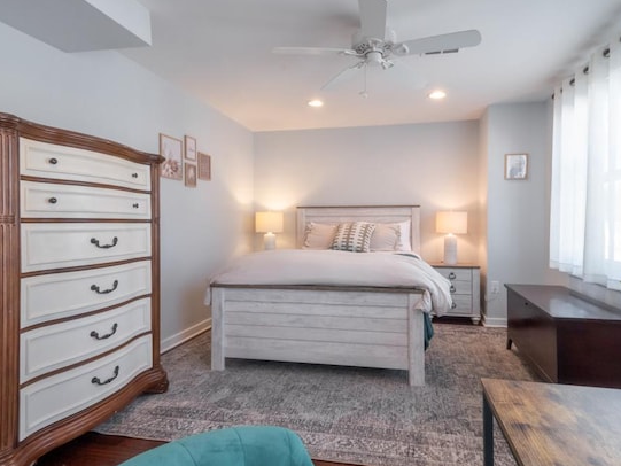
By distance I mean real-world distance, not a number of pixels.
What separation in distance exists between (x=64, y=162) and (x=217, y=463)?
5.19 ft

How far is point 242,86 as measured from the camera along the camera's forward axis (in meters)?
3.37

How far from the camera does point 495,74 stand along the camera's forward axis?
3114 mm

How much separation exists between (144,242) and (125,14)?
4.08 ft

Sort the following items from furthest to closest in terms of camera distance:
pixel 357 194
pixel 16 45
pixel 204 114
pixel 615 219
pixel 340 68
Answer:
pixel 357 194
pixel 204 114
pixel 340 68
pixel 615 219
pixel 16 45

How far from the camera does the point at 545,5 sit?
2.14 m

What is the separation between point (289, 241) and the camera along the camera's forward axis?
5009mm

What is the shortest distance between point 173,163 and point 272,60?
4.13 feet

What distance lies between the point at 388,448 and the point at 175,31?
2713 mm

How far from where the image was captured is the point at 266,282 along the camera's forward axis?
2708 millimetres

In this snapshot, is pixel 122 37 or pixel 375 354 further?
pixel 375 354

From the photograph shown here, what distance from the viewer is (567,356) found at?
2170mm

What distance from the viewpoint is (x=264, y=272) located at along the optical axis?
8.99ft

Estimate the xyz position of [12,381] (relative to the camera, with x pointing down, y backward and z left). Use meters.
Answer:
(0.58, -1.43, 1.17)

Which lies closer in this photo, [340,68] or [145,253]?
[145,253]

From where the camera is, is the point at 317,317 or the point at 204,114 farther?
the point at 204,114

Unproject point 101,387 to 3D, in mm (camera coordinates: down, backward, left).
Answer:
(776, -1838, 1050)

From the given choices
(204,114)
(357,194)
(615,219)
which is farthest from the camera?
(357,194)

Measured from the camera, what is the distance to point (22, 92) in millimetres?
2013

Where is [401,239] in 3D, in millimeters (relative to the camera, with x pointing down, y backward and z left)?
(73, -4208, -1015)

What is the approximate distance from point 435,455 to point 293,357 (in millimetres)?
1186

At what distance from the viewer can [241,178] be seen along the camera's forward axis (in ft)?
15.6

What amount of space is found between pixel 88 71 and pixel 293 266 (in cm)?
190
